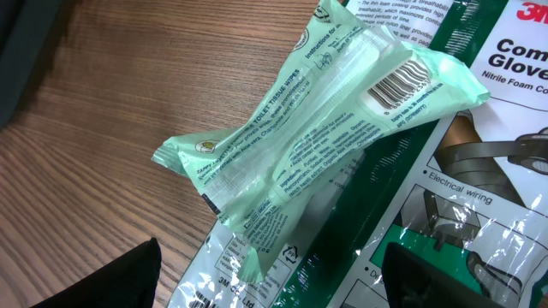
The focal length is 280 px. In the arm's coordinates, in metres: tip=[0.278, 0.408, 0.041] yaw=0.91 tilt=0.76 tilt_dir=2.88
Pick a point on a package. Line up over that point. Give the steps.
Package: pixel (406, 180)
Where the gripper would land: (299, 247)
Gap right in the image ≈ 0.049 m
Gap up in the image ≈ 0.029 m
Image right, in the arm's axes = (cos(yaw), sin(yaw)) = (cos(0.91), sin(0.91)) = (0.614, 0.790)
Image up, in the arm's axes = (-sin(yaw), cos(yaw)) = (-0.790, 0.614)
Move = gap right · image right + gap up · image up = 0.049 · (0.614, 0.790) + 0.029 · (-0.790, 0.614) = (0.007, 0.057) m
New position = tip + move = (0.278, 0.408) + (0.007, 0.057) = (0.285, 0.465) m
Distance to move = √(0.007² + 0.057²) = 0.057 m
Lined up to begin with (within 0.02 m)? 0.057 ≥ 0.02, so no
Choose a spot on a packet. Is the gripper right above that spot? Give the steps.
Packet: pixel (375, 88)
Where the gripper would land: (299, 247)
Gap right in the image ≈ 0.039 m
Gap up in the image ≈ 0.062 m
Image right, in the arm's axes = (cos(yaw), sin(yaw)) = (cos(0.91), sin(0.91)) = (0.614, 0.790)
Image up, in the arm's axes = (-sin(yaw), cos(yaw)) = (-0.790, 0.614)
Move = gap right · image right + gap up · image up = 0.039 · (0.614, 0.790) + 0.062 · (-0.790, 0.614) = (-0.025, 0.069) m
New position = tip + move = (0.278, 0.408) + (-0.025, 0.069) = (0.253, 0.477) m
Distance to move = √((-0.025)² + 0.069²) = 0.073 m
Lined up (within 0.02 m)? 0.073 ≥ 0.02, so no
